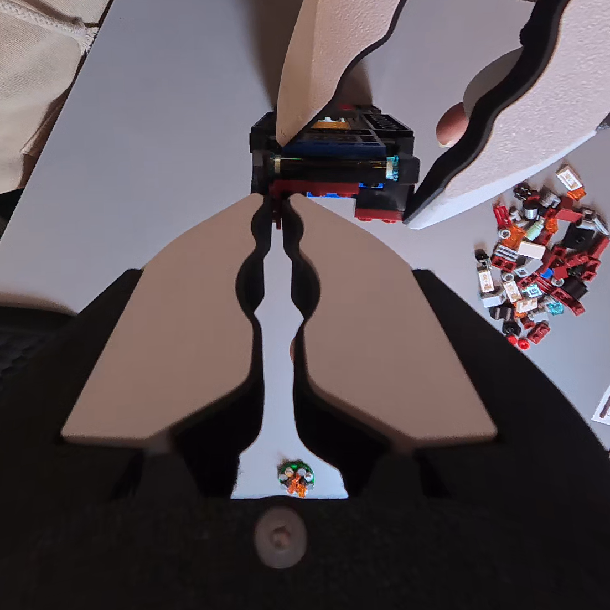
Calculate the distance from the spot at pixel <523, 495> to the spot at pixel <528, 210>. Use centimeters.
Looks like 28.7 centimetres.
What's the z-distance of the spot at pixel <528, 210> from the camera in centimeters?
The spot at pixel <528, 210> sits about 30.7 centimetres away.
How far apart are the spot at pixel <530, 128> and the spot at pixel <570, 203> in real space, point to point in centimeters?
Roughly 23.1 centimetres in a straight line.
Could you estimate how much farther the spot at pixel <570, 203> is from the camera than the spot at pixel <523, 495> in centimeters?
24.5 centimetres behind.
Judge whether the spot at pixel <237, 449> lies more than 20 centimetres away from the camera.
No.
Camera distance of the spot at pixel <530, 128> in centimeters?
Roughly 11.4 centimetres from the viewpoint.
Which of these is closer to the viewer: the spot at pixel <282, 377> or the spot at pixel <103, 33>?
Should be the spot at pixel <103, 33>.
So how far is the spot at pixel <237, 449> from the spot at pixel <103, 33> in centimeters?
I'd say 29.8 centimetres.
